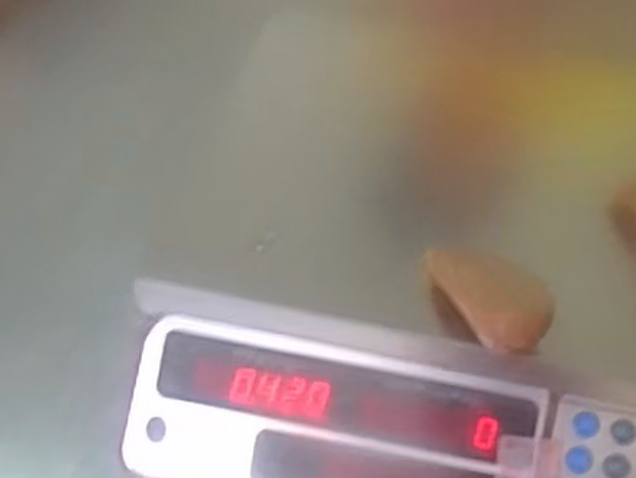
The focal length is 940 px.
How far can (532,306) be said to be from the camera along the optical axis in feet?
1.406

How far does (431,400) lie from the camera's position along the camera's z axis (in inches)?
18.50

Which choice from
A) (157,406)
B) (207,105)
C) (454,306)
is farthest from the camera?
(207,105)

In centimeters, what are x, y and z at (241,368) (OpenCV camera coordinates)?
(-3.9, 6.7, 48.6)

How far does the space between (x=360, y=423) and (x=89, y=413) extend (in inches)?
7.40

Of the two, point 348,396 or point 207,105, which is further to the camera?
point 207,105

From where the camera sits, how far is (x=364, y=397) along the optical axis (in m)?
0.475

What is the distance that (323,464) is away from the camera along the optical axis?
0.478 meters

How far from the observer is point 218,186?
1311mm

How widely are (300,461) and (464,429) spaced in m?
0.085

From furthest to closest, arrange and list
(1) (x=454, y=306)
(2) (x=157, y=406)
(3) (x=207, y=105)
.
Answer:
(3) (x=207, y=105), (2) (x=157, y=406), (1) (x=454, y=306)

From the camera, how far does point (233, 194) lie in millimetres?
1324

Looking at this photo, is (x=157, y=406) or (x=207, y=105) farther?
(x=207, y=105)

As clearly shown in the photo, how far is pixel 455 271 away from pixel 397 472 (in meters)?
0.108

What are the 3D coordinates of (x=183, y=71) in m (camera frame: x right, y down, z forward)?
(-0.168, -0.212, 1.237)

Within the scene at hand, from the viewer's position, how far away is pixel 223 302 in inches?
18.94

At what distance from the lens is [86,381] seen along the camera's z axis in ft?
1.945

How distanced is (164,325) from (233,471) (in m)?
0.083

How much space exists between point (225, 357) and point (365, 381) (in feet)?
0.240

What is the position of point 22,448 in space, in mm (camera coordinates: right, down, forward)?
(-168, 121, 563)

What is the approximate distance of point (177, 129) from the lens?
1264mm

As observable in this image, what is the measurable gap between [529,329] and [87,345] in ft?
0.993
